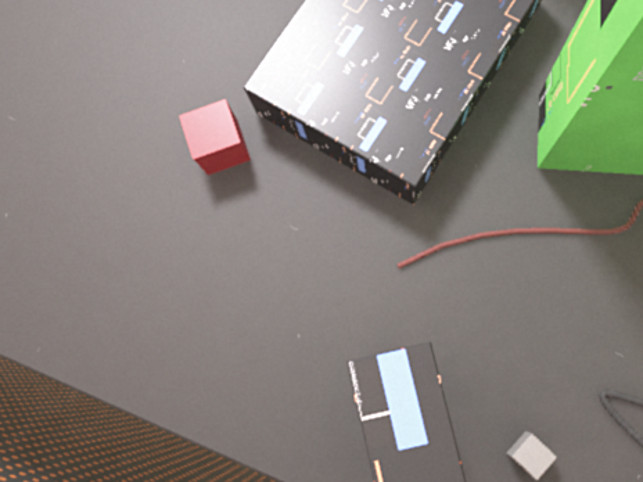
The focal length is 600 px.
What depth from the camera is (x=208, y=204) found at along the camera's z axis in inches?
17.89

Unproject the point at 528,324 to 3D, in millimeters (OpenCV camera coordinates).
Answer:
(144, 58, 408)

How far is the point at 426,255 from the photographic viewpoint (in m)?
0.424

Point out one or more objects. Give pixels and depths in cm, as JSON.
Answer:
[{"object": "box", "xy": [415, 463], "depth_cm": 23.7}, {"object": "block", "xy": [531, 454], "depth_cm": 37.1}]

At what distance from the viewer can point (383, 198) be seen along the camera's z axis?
1.444ft

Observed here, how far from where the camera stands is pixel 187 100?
47.6 cm

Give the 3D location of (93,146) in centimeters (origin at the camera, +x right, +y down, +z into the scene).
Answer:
(-17.5, -7.3, 47.6)

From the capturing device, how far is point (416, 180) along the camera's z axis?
1.296 feet

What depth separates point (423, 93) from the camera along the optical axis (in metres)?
0.408

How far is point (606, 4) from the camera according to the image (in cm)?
30.0

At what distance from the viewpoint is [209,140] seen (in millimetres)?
428
